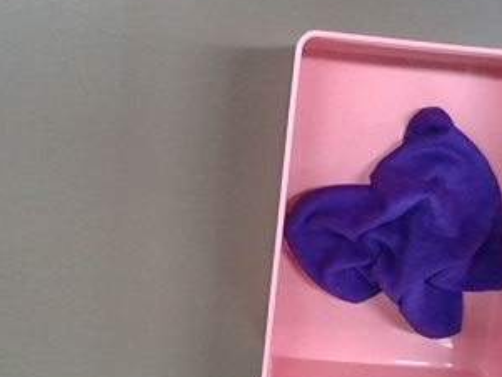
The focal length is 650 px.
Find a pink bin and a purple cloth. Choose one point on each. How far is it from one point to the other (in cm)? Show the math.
Pink bin: at (344, 364), depth: about 63.1 cm
Purple cloth: at (419, 234), depth: about 58.0 cm
Offset in the image plane: about 14.3 cm
Depth offset = 63.1 - 58.0 = 5.1 cm
Total distance = sqrt(offset in the image plane^2 + depth offset^2) = sqrt(14.3^2 + 5.1^2) = 15.2 cm
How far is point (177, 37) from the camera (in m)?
0.564
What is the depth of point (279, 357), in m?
0.630
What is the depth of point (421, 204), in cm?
57.3
